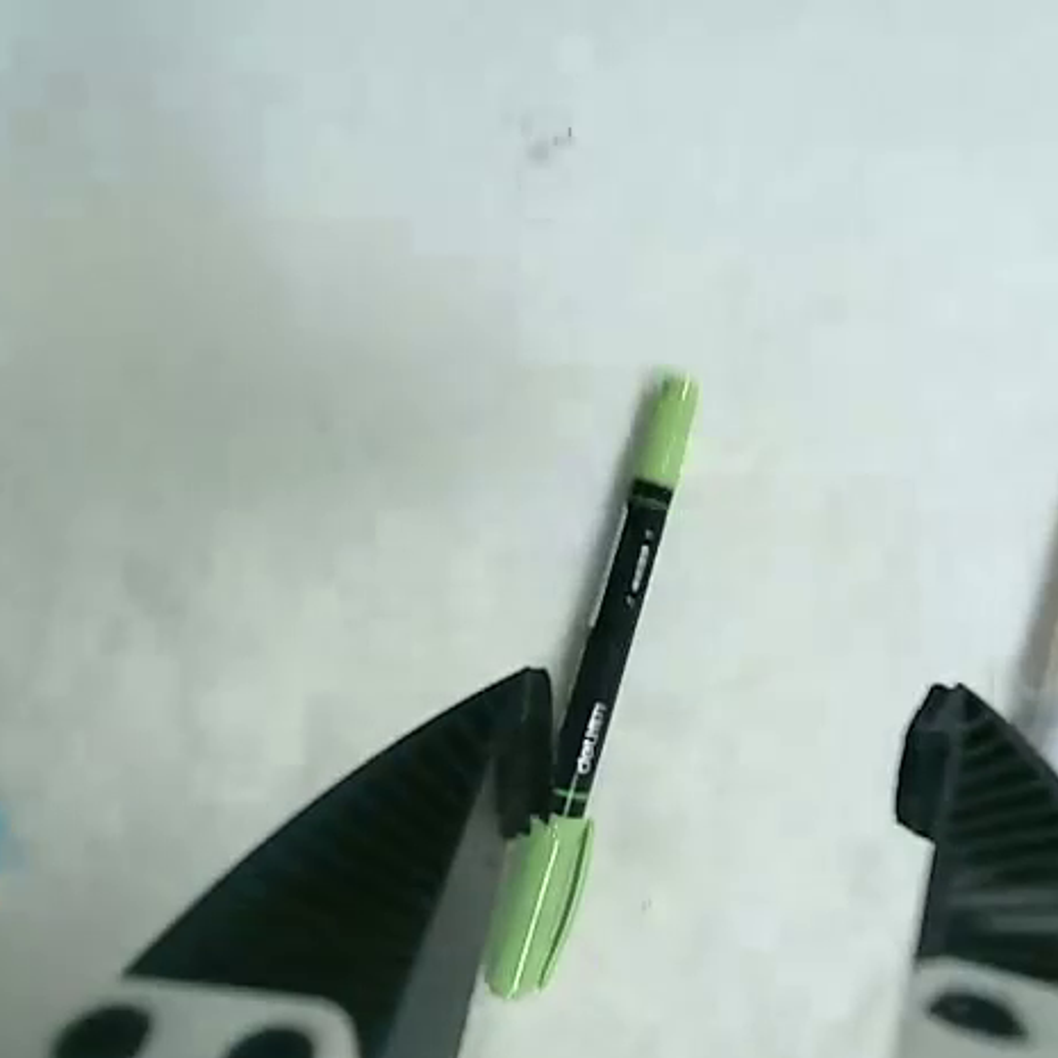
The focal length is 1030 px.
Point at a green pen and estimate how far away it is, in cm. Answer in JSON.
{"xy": [540, 888], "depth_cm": 23.1}
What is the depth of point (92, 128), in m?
0.245
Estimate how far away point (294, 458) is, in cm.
24.2
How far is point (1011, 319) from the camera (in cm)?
24.1
